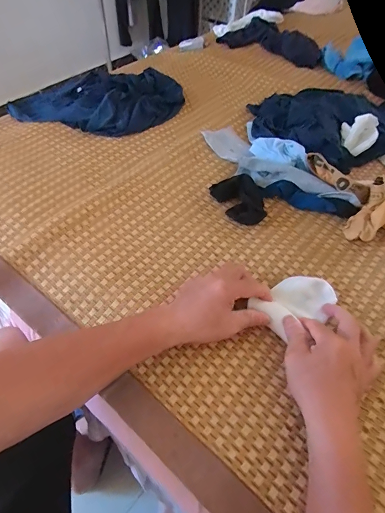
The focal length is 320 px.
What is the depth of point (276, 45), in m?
0.972
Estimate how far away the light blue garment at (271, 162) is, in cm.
62.5
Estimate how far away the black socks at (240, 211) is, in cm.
56.9
